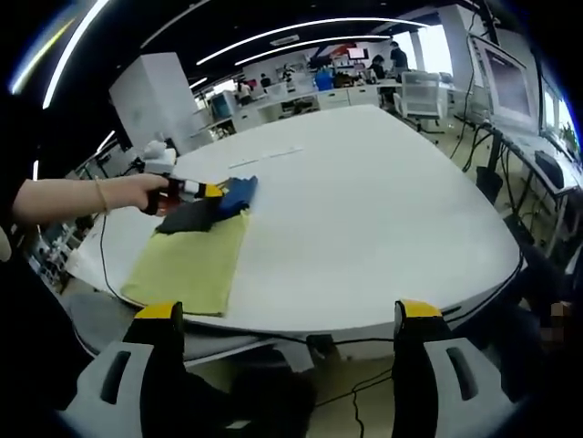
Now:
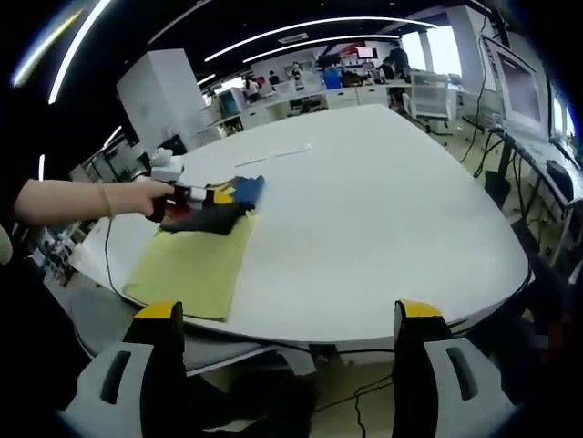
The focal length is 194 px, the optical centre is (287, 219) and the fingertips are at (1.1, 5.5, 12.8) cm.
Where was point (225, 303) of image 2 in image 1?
[223, 299]
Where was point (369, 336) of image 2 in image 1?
[366, 323]
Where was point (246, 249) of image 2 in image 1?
[241, 247]
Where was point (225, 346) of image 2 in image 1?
[223, 340]
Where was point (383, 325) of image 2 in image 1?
[381, 315]
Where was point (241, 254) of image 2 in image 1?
[237, 251]
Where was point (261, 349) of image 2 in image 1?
[259, 343]
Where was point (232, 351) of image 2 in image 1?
[230, 344]
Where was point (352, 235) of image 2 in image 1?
[345, 231]
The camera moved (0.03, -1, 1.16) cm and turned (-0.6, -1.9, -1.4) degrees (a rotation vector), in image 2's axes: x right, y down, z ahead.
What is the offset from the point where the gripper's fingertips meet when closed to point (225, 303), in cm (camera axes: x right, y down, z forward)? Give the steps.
Same point in image 1: (223, 299)
Lens distortion: small
Corrected for the turn = (223, 299) rotated by (0.6, 1.9, 1.4) degrees = (228, 294)
Parallax in y = 294 - 303 = -9 px, too small to triangulate
Estimated depth ≈ 27.6 cm
Right of the camera ≈ -9.9 cm
Down from the camera ≈ 13.4 cm
From the fingertips = (right, down, depth) - fingertips = (-9.9, 13.4, 27.6) - (1.1, 5.5, 12.8) = (-11.0, 7.9, 14.8) cm
Between the fingers? no
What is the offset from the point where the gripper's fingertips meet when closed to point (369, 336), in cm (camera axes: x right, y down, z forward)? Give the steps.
Same point in image 1: (366, 323)
Lens distortion: too large to triangulate
Estimated depth ≈ 18.2 cm
Right of the camera ≈ 9.6 cm
Down from the camera ≈ 13.7 cm
From the fingertips = (right, down, depth) - fingertips = (9.6, 13.7, 18.2) - (1.1, 5.5, 12.8) = (8.5, 8.2, 5.4) cm
Between the fingers? no
